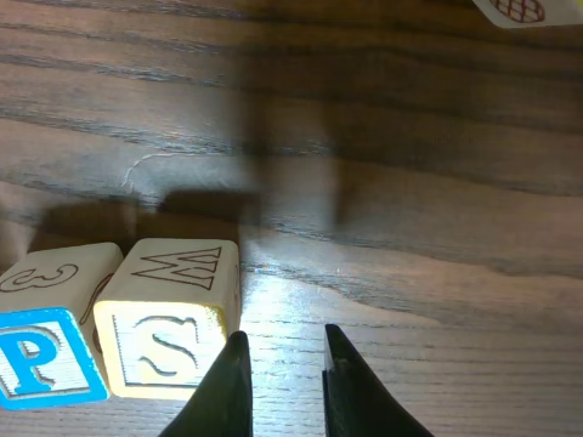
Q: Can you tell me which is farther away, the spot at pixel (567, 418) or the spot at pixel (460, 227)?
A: The spot at pixel (567, 418) is more distant.
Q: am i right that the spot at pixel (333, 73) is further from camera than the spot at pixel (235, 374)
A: Yes.
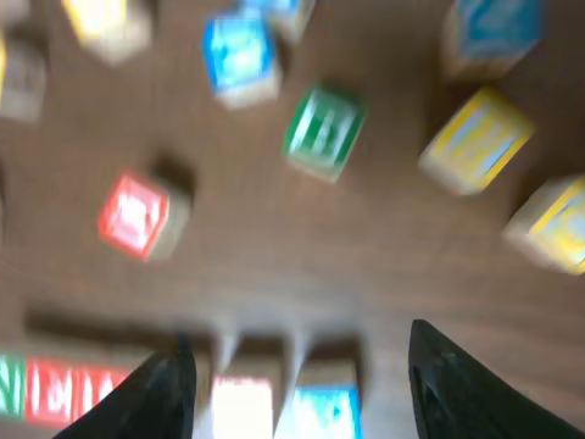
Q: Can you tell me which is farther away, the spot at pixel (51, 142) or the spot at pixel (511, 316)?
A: The spot at pixel (51, 142) is more distant.
